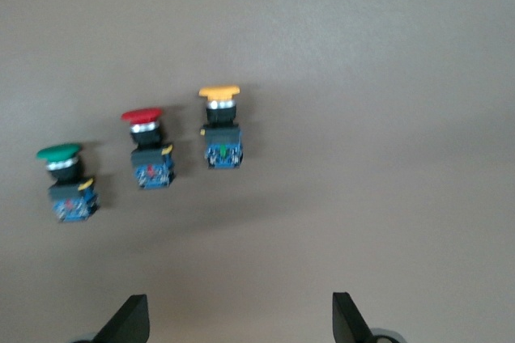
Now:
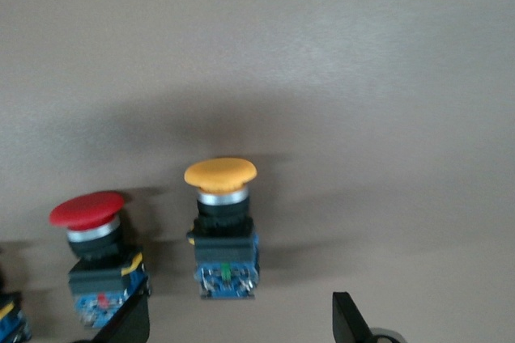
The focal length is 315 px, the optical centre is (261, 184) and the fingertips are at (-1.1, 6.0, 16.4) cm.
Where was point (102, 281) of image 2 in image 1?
[150, 158]
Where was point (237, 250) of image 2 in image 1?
[229, 136]
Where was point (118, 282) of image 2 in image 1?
[160, 159]
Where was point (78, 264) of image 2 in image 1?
[137, 147]
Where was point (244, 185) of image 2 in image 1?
[233, 97]
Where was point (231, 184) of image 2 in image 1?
[226, 95]
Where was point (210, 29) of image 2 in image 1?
[212, 8]
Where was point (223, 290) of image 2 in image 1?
[221, 162]
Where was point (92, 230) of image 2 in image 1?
[145, 125]
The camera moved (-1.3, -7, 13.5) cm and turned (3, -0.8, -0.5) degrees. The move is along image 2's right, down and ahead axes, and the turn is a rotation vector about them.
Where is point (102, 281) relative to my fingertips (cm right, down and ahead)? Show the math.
Match in image 1: (150, 158)
Lens distortion: small
Without the rotation = (150, 158) rotated by (-3, 0.8, 0.5) degrees = (155, 174)
Parallax in y = 174 - 281 = -107 px
Pixels from centre = 174 - 184 = -10 px
Depth = (focal length * move down - pixels from centre * move ahead) / parallax = (315 * (-7) - (-10) * 13.5) / (-107) = (-2205 - (-135)) / (-107) = -2070 / (-107) = 19.3 cm
Right of the camera = (x - centre x) * depth / focal length = (102 - 261) * 19.3 / 315 = -9.7 cm
Down from the camera = (y - centre y) * depth / focal length = (281 - 184) * 19.3 / 315 = 5.9 cm
Offset = (right, down, depth) - fingertips = (-9.7, 5.9, 19.3) - (-1.1, 6.0, 16.4) = (-8.6, -0.1, 2.9) cm
Between the fingers? no
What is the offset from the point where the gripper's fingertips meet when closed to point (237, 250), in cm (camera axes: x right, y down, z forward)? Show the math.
Match in image 1: (229, 136)
Lens distortion: small
Without the rotation = (229, 136) rotated by (-3, 0.8, 0.5) degrees = (234, 153)
Parallax in y = 153 - 250 = -97 px
Pixels from centre = 153 - 184 = -31 px
Depth = (focal length * move down - pixels from centre * move ahead) / parallax = (315 * (-7) - (-31) * 13.5) / (-97) = (-2205 - (-418.5)) / (-97) = -1786.5 / (-97) = 18.4 cm
Right of the camera = (x - centre x) * depth / focal length = (237 - 261) * 18.4 / 315 = -1.4 cm
Down from the camera = (y - centre y) * depth / focal length = (250 - 184) * 18.4 / 315 = 3.9 cm
Offset = (right, down, depth) - fingertips = (-1.4, 3.9, 18.4) - (-1.1, 6.0, 16.4) = (-0.3, -2.1, 2.0) cm
Between the fingers? no
